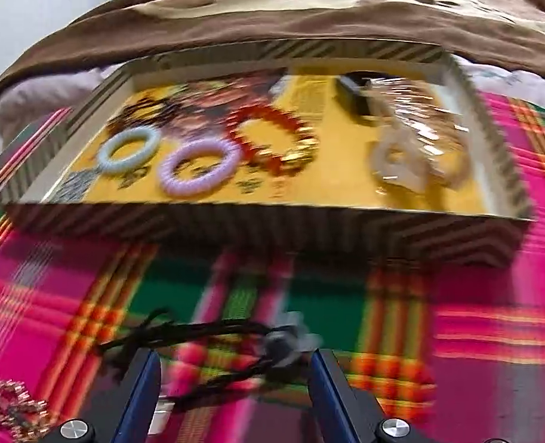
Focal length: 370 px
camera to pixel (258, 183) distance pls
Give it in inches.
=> 8.7 inches
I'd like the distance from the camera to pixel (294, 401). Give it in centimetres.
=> 13.1 centimetres
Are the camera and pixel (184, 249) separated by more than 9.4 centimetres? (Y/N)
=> Y
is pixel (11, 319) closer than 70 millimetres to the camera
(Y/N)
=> N
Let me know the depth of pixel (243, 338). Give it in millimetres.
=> 153 millimetres
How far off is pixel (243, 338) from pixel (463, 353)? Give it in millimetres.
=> 97 millimetres
